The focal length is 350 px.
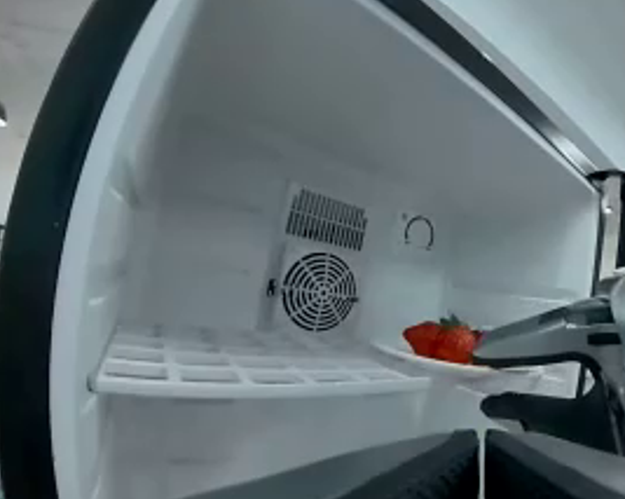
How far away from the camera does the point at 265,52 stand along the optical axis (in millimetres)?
210

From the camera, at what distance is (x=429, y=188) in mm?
375

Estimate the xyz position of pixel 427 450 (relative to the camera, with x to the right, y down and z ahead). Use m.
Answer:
(0.028, 0.058, 0.090)

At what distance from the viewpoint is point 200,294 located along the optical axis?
13.21 inches

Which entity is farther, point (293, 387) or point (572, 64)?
point (572, 64)

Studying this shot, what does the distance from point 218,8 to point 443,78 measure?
12.9 cm

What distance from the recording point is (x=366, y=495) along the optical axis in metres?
0.07

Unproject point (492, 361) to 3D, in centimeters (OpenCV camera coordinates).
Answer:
(11.4, 7.7, 20.7)

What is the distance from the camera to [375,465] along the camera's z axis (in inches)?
3.37

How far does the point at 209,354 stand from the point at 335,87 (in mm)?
187

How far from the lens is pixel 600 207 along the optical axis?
0.893 feet

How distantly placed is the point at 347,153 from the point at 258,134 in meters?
0.08

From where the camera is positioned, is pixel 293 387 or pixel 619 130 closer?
pixel 293 387

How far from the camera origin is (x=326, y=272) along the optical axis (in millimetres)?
377

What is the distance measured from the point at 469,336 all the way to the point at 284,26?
9.64 inches

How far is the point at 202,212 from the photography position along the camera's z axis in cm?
33.5

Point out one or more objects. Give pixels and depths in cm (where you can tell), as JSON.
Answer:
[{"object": "white wire shelf", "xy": [216, 368]}, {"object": "round fan grille", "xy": [319, 289], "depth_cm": 37.3}]
